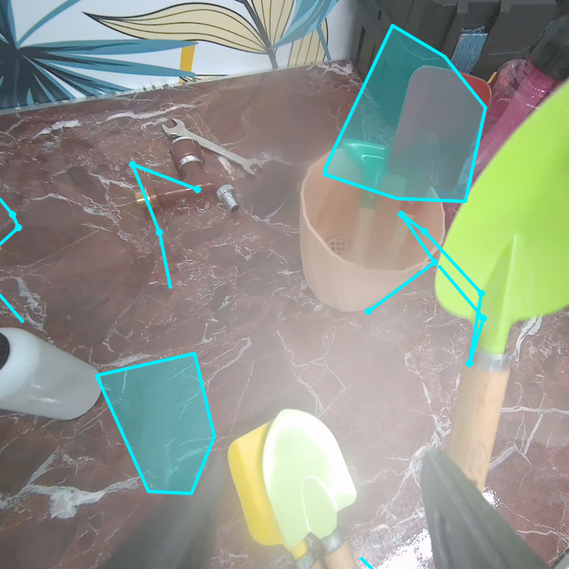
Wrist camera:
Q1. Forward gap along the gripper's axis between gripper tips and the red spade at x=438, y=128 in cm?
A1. 24.2 cm

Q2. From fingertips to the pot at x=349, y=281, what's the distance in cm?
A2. 20.0 cm

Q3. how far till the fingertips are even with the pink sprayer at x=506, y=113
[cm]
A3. 33.4 cm

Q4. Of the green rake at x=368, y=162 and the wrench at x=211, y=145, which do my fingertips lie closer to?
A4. the green rake

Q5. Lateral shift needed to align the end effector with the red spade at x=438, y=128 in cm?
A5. right by 10.3 cm

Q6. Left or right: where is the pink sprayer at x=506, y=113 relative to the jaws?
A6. right

